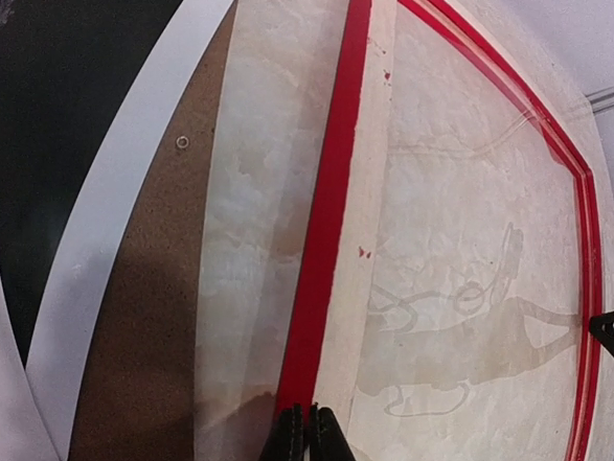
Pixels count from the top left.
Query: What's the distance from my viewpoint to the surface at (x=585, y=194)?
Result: That's 31.6 centimeters.
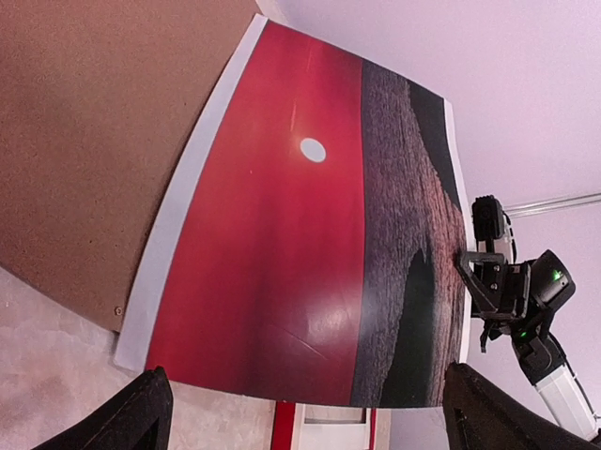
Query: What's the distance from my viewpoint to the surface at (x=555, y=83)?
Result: That's 49.7 centimeters.
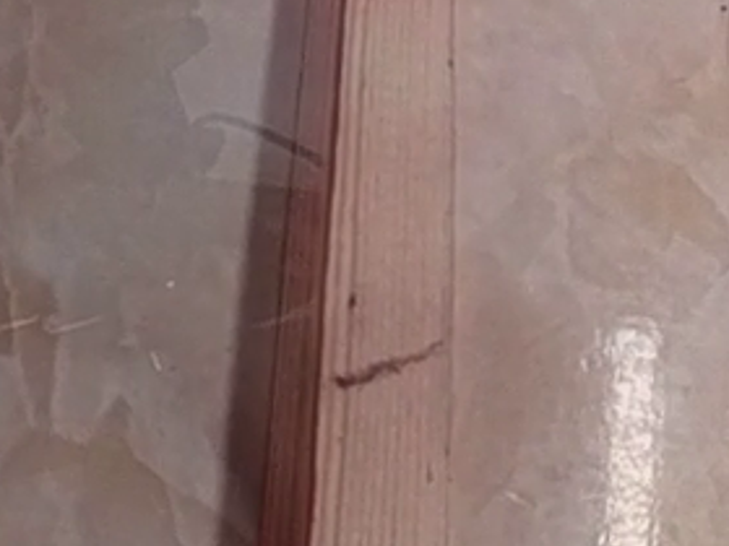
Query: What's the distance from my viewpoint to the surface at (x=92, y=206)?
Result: That's 12.9 centimeters.
